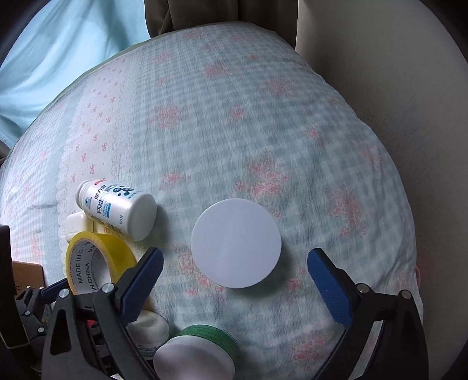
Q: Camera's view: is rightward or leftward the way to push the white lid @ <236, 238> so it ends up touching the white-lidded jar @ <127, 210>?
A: leftward
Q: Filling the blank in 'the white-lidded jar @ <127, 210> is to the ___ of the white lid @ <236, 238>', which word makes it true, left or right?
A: left
